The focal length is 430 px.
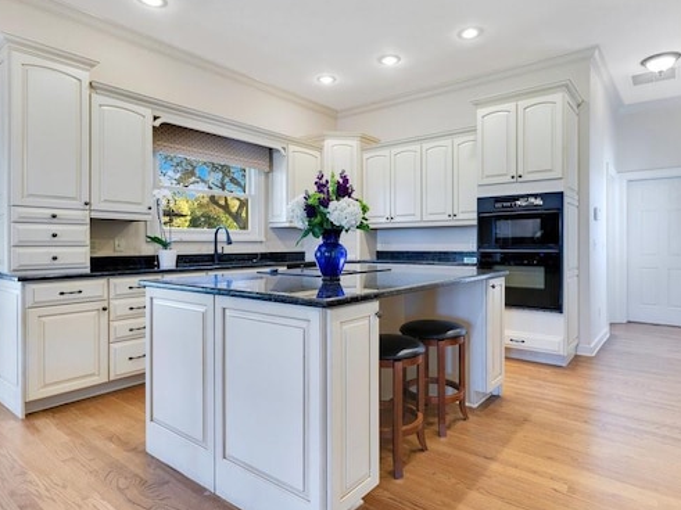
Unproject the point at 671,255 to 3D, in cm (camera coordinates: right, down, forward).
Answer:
(439, 1, 550)

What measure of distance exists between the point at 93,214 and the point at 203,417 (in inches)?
81.9

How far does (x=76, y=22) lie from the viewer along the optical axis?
136 inches

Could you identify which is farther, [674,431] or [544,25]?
[544,25]

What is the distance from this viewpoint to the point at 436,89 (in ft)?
16.4

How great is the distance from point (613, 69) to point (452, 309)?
134 inches

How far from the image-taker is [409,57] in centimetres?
420

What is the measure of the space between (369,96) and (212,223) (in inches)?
98.0

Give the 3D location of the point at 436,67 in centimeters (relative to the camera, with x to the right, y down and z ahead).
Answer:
(100, -196, 443)

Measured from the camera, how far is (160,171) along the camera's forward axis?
4157 mm

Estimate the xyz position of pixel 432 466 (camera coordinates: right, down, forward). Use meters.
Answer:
(0.45, 1.03, 2.08)

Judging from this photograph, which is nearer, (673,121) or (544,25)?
(544,25)

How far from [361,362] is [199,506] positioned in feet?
3.03

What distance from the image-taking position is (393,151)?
5.01m

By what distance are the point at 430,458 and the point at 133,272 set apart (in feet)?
8.06

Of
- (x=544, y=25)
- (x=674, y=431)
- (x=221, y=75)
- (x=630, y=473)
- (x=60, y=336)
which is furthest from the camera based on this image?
(x=221, y=75)

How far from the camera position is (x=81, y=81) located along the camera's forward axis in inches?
122

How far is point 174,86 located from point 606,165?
4.73 m

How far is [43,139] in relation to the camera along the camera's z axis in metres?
2.95

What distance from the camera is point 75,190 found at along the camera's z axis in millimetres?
3102

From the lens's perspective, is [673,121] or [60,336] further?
[673,121]

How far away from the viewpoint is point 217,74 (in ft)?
14.7

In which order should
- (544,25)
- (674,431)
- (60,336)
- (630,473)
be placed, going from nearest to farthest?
(630,473) → (674,431) → (60,336) → (544,25)
